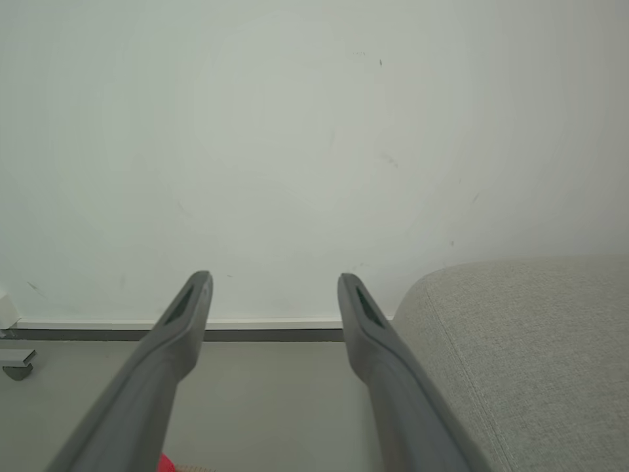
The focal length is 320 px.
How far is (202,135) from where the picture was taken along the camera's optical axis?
1.973ft

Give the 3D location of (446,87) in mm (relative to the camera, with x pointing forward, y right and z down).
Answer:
(564, 214, -242)

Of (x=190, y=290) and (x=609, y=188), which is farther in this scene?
(x=609, y=188)

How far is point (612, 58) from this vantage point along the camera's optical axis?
536 millimetres

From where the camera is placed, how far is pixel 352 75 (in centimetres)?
56.0

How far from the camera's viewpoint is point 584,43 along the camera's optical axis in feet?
1.741

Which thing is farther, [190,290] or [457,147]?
[457,147]

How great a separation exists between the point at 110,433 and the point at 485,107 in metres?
0.661

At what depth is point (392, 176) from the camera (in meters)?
0.626

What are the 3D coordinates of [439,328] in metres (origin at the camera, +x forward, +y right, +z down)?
(0.364, 0.138, 0.104)

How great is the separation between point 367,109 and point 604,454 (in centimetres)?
52.8

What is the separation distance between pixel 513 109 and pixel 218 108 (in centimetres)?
50.3

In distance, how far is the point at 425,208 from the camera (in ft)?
2.135

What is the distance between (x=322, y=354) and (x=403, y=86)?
1.901ft

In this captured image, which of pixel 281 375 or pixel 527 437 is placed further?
pixel 281 375

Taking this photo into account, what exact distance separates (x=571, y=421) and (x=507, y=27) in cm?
54.8

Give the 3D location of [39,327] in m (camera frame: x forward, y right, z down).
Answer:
(0.791, -0.768, 0.253)

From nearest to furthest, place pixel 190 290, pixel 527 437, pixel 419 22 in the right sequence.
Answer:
pixel 190 290, pixel 527 437, pixel 419 22

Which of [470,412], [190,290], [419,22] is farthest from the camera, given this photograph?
[419,22]

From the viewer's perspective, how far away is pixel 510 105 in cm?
57.3

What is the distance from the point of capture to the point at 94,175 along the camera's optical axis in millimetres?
634

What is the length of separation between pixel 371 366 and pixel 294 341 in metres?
0.759

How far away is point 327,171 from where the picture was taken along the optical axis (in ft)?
2.052
